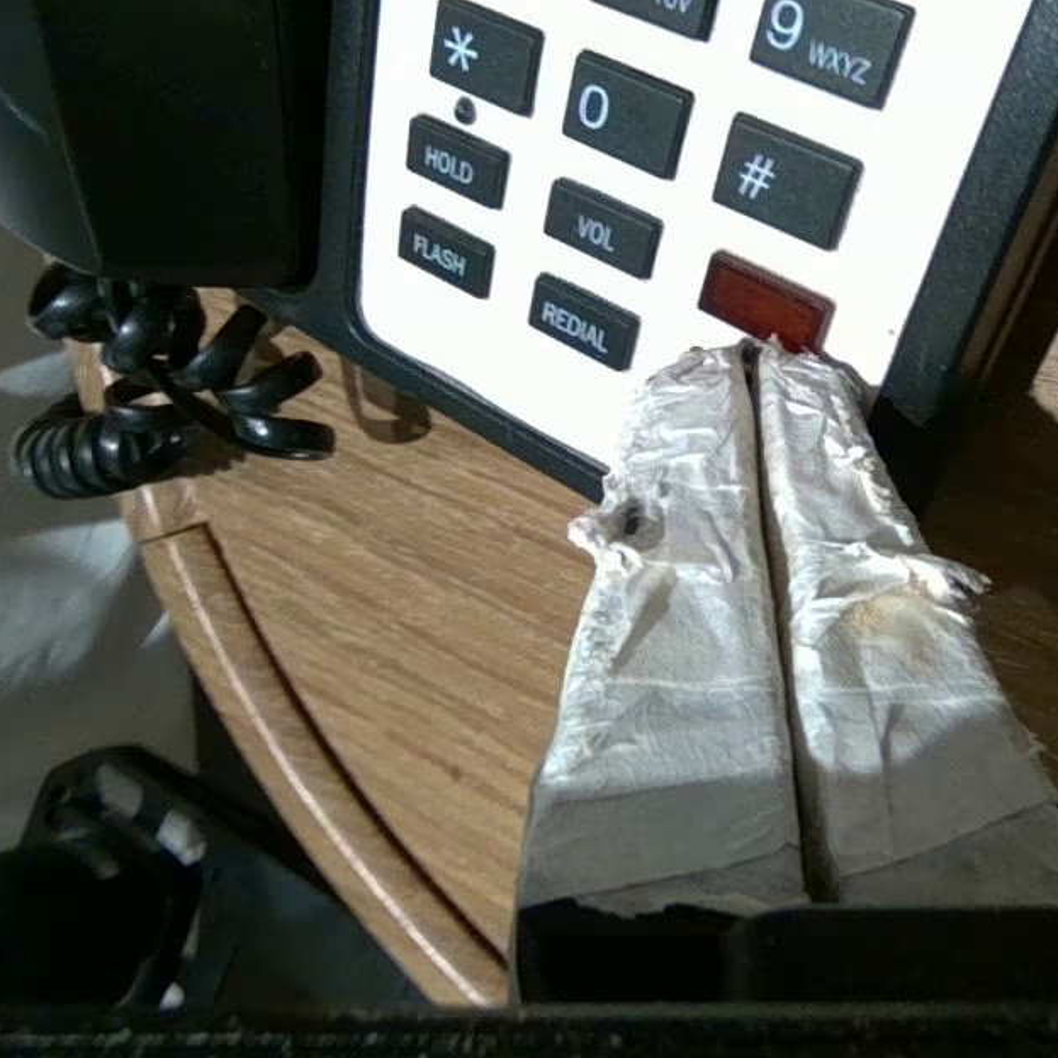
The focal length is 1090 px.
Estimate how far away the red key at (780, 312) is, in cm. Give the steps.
Physical size ≈ 1.4 cm
Edge pixels: (706, 278), (826, 334)
Size in pixels = sqrt((826 - 706)^2 + (334 - 278)^2) = 132 px
Distance from the camera = focal length * physical size / size in pixels = 1090 * 1.4 / 132 = 11.6 cm
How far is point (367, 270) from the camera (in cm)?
14.5
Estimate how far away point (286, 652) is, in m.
0.224
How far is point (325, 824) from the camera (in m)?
0.226
